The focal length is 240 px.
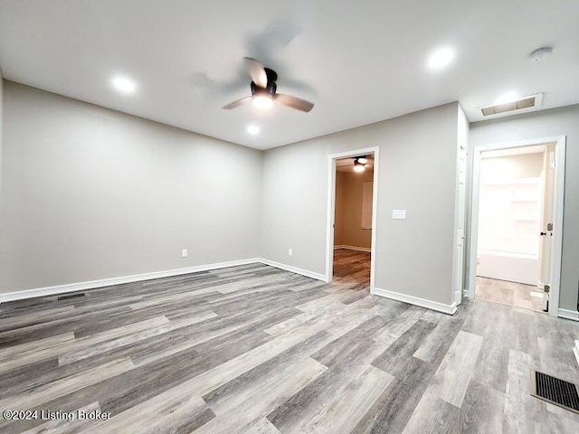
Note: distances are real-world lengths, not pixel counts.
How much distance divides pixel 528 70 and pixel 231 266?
5207mm

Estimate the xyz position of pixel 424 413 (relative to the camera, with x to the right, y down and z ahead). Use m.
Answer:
(0.84, 1.23, 1.47)

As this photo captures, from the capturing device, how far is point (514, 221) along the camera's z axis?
16.8 feet

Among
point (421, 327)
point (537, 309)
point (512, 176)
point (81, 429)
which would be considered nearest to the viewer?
point (81, 429)

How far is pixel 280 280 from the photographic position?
421cm

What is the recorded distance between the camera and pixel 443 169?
9.97 feet

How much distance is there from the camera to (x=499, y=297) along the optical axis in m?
3.57

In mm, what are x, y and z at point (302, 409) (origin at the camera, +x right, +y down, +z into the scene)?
(82, 1203, 1474)

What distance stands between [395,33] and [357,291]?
3264 millimetres

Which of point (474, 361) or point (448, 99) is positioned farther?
point (448, 99)

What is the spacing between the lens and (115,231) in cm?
368

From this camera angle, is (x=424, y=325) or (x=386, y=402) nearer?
(x=386, y=402)

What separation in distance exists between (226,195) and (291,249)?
5.91 ft

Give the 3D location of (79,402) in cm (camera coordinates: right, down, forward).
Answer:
(-131, 115, 146)

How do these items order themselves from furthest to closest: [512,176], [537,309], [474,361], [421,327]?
[512,176] > [537,309] > [421,327] > [474,361]

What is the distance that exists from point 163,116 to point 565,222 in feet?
19.0

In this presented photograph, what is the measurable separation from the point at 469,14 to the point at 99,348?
12.9 ft

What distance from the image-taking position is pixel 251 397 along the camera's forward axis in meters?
1.55

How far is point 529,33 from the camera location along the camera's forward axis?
183cm

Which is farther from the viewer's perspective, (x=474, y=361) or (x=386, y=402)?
(x=474, y=361)

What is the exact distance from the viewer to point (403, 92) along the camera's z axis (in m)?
2.81

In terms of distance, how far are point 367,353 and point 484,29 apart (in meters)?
2.78

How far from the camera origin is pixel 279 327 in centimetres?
249
